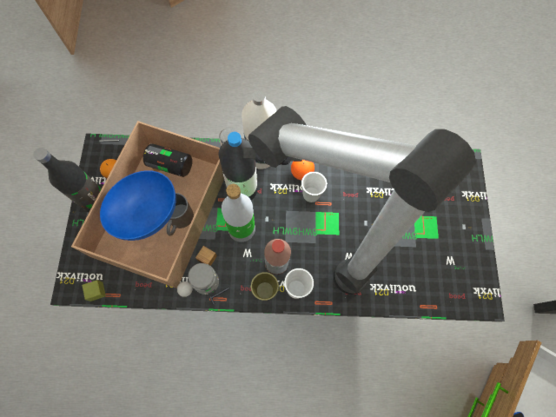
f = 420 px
Where along the depth axis is the bottle near (69,179), counting from the camera? (in centimetres) Roughly is fine. Leave out the unit. 100
What distance separates the cup near (313,186) from the camera? (in centimetres) Roughly is fine. Leave out the unit. 122
The surface at (179,181): more than 58 centimeters from the lens or not? Yes.
Does the camera see the surface at (509,22) from a shorter distance than the surface at (176,230)? No.
distance camera the surface at (170,142)
(in centimetres) Roughly is fine. Leave out the unit. 120
Estimate the distance from the camera to the surface at (109,195). (in centimetres) Roughly is fine. Leave out the unit. 108
What is the depth value of the surface at (473,119)? (in centimetres) Roughly is fine. Leave out the unit. 204
